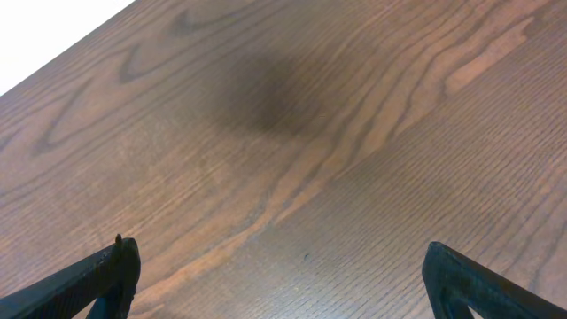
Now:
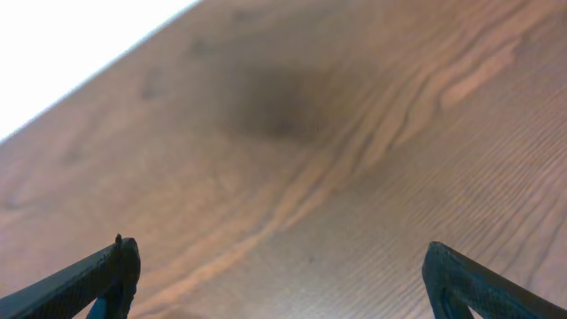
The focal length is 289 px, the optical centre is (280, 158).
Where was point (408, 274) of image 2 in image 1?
[409, 270]
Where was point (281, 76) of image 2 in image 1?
[273, 56]
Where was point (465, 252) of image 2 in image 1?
[469, 247]
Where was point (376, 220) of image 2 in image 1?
[376, 213]
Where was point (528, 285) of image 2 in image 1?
[535, 280]
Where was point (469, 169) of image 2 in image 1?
[475, 158]
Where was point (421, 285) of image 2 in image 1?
[421, 283]
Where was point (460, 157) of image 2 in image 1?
[466, 145]
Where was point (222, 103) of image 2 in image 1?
[209, 86]
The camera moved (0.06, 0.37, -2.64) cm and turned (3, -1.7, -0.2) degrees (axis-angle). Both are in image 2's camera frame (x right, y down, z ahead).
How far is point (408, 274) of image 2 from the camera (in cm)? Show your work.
In image 1: (409, 270)
Lens distortion: small
With the camera's turn undone = (409, 270) rotated by (-3, 1.7, 0.2) degrees = (422, 290)
Disparity in y = 290 - 274 = 16 px
Pixels from centre = 290 - 158 = 132 px
Depth = (focal length * move down - pixels from centre * move ahead) / disparity = (289 * 0.37 - 132 * (-2.64)) / 16 = (106.93 - (-348.48)) / 16 = 455.41 / 16 = 28.5 cm
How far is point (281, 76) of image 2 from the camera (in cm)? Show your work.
In image 1: (273, 56)
Lens distortion: small
With the camera's turn undone = (273, 56) rotated by (-3, 1.7, 0.2) degrees = (282, 73)
Disparity in y = 73 - 76 = -3 px, too small to triangulate
Depth by eye: about 36.7 cm
